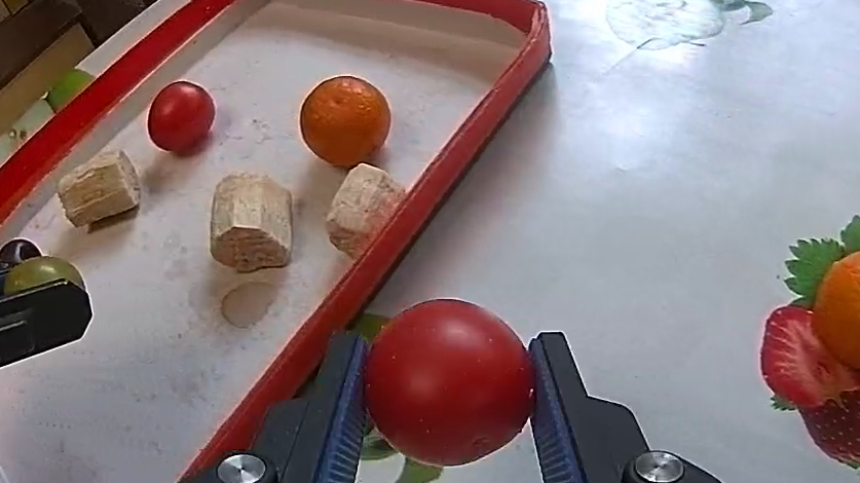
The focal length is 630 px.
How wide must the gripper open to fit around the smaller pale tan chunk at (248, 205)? about 30 millimeters
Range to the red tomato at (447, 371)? about 106 millimeters
